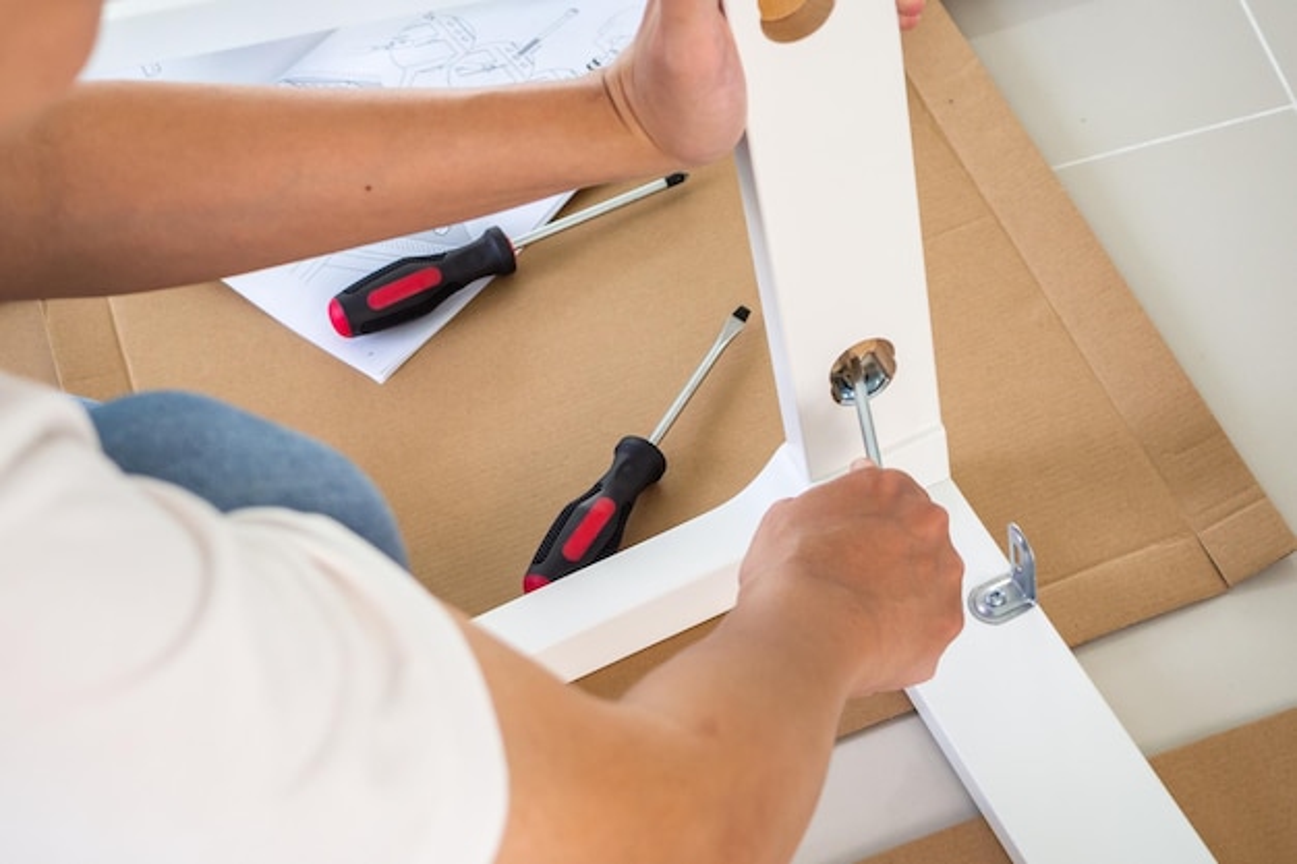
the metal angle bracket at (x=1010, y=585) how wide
0.8 in
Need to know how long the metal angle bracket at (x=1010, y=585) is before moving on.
1.8 in
